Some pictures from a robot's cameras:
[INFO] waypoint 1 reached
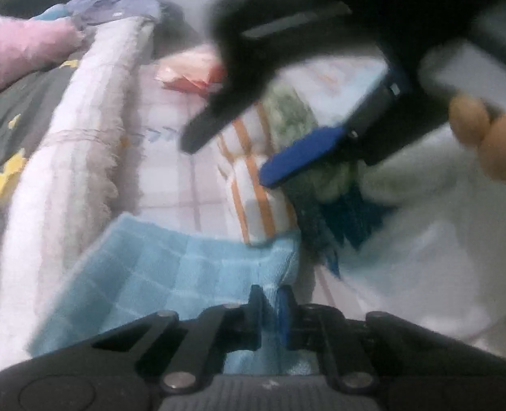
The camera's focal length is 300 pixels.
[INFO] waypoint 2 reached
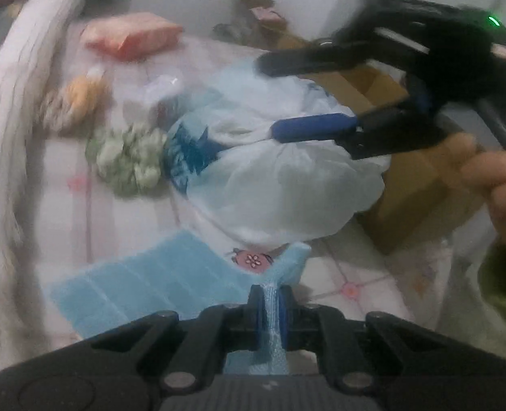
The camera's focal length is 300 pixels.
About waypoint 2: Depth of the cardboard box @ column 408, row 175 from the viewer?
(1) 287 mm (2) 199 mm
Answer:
(1)
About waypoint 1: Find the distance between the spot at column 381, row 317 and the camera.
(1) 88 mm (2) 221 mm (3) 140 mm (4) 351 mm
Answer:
(1)
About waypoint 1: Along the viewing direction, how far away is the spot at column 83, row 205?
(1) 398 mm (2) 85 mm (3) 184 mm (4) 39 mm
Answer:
(3)
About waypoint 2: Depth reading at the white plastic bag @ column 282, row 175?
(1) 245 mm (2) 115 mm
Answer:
(1)
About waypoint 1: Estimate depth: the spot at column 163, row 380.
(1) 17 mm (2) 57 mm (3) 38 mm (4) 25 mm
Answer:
(2)
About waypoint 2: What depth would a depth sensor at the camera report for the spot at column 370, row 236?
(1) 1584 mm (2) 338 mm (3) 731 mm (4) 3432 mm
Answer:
(2)
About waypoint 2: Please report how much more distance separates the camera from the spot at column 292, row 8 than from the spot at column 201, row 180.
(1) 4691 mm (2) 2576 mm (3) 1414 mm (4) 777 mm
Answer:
(3)
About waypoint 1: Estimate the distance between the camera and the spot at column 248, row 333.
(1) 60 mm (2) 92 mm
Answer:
(2)
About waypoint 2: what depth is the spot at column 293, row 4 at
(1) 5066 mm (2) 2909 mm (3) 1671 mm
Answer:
(3)
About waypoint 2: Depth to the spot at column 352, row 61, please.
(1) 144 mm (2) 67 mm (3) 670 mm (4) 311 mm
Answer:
(1)
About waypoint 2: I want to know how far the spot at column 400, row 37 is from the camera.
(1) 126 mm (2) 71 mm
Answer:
(1)
